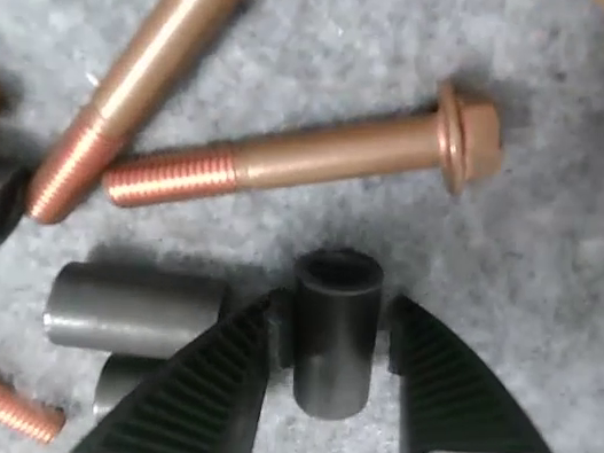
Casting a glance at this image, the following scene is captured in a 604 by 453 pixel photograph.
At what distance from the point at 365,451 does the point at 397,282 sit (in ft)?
0.18

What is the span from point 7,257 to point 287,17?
8.1 cm

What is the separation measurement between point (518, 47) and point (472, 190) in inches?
1.14

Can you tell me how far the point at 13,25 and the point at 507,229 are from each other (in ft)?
0.34

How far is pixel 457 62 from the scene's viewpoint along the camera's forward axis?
0.10 m

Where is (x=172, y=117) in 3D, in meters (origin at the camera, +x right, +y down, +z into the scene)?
(-0.025, -0.021, 0.103)

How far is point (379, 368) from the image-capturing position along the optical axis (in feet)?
0.42

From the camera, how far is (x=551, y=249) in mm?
111

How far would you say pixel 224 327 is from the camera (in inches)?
4.20

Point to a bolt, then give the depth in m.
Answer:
[300,156], 0.096 m

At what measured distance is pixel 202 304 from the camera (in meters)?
0.11

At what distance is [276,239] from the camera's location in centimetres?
11.4

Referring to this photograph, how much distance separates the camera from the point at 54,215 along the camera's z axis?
107 mm

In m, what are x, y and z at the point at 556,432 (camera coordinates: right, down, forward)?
(0.068, 0.055, 0.135)

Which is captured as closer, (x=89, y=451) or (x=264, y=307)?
(x=89, y=451)

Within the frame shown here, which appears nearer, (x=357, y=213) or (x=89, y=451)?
(x=89, y=451)

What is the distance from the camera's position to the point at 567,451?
13.8 centimetres

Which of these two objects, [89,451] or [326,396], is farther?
[326,396]
